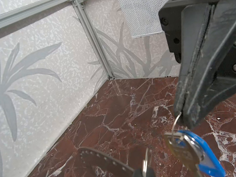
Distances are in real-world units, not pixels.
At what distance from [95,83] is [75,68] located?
0.434 feet

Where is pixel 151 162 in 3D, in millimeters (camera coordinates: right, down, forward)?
(87, 174, 423)

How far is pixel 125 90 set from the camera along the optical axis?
0.725 metres

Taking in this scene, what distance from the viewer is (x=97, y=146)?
1.781 feet

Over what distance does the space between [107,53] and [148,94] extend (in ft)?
1.093

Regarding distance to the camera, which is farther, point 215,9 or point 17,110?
point 17,110

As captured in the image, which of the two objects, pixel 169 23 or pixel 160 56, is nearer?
pixel 169 23

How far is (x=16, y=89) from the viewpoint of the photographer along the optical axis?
0.593 meters

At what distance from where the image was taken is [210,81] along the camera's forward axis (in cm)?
9.2

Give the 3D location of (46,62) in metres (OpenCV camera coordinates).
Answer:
(-0.258, -0.091, 0.672)

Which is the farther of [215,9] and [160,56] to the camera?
[160,56]

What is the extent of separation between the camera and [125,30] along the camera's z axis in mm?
739

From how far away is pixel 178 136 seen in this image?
0.322ft

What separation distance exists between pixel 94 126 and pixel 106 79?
32.7 centimetres

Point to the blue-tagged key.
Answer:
(190,160)

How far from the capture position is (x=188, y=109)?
86 mm

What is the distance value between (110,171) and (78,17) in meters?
0.616

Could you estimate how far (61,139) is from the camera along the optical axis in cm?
64.4
